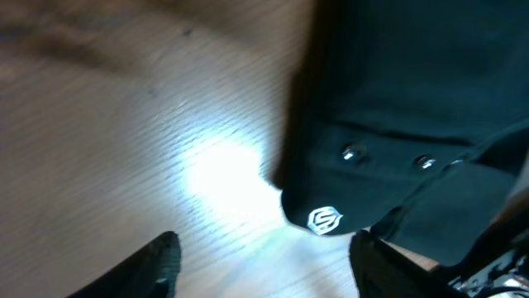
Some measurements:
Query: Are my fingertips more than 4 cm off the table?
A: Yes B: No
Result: A
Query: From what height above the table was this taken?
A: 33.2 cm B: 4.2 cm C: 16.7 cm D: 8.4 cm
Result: C
